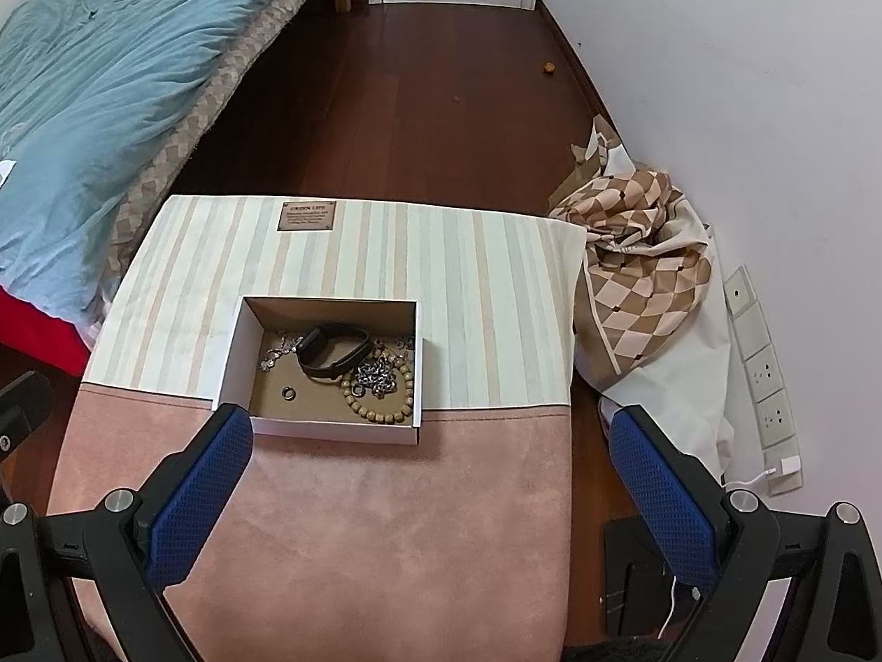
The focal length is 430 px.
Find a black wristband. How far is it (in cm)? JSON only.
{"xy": [314, 341], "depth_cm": 41.8}
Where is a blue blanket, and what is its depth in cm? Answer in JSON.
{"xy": [104, 59], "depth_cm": 61.5}
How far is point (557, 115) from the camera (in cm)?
145.3
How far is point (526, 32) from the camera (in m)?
1.875
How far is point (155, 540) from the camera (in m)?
0.057
